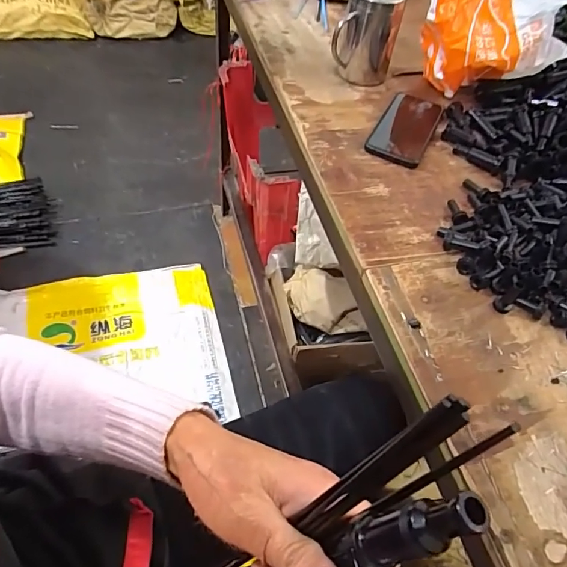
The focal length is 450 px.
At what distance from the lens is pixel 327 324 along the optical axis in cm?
101.1

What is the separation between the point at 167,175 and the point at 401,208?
1213 mm

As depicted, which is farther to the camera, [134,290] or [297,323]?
[134,290]

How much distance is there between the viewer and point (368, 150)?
23.09 inches

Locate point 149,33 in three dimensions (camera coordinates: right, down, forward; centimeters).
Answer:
(-59.7, -111.8, 205.8)

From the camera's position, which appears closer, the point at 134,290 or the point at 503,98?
the point at 503,98

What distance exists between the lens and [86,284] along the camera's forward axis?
126.6cm

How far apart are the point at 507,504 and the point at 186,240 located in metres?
1.225

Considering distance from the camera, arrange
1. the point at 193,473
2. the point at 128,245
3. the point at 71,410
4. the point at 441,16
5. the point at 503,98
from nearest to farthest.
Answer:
the point at 193,473
the point at 71,410
the point at 441,16
the point at 503,98
the point at 128,245

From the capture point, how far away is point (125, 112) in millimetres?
1770

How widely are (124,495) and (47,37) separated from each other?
2.208 metres

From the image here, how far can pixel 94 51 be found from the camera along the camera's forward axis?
2.044m

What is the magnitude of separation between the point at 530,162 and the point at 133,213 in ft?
3.979

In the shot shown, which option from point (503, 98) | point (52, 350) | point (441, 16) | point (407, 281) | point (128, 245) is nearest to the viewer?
point (52, 350)

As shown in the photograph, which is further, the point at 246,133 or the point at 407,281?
the point at 246,133

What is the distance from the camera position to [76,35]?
202.2 centimetres

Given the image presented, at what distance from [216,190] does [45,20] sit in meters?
1.215

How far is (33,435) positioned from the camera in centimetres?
32.8

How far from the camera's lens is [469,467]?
13.70 inches

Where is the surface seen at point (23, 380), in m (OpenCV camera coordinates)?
(-0.182, 0.069, 0.323)

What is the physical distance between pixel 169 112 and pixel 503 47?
4.631 feet

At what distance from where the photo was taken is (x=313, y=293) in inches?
39.63

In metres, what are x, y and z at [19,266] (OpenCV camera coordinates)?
(-0.753, -0.047, 1.320)
